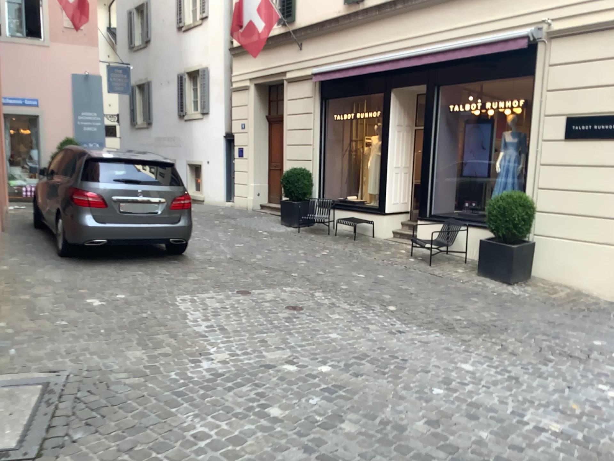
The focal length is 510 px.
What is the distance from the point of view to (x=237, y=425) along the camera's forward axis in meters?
2.67

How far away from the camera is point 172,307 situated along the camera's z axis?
4855 millimetres

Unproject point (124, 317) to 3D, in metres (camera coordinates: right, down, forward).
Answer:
(-1.55, 0.75, 4.44)

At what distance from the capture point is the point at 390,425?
111 inches

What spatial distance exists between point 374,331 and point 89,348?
94.9 inches

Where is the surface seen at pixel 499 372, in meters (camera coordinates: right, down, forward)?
(1.50, 1.08, 3.87)

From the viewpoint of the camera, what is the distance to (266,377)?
336 cm

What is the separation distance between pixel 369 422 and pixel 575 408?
150 cm

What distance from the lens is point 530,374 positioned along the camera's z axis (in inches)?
153

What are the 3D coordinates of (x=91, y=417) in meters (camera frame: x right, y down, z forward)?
(-1.10, 0.97, 2.64)

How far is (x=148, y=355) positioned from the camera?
11.7 ft

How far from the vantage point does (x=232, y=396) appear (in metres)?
3.02

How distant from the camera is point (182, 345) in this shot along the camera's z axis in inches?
151

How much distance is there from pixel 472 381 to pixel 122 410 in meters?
2.35

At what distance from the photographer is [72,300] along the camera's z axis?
15.7ft
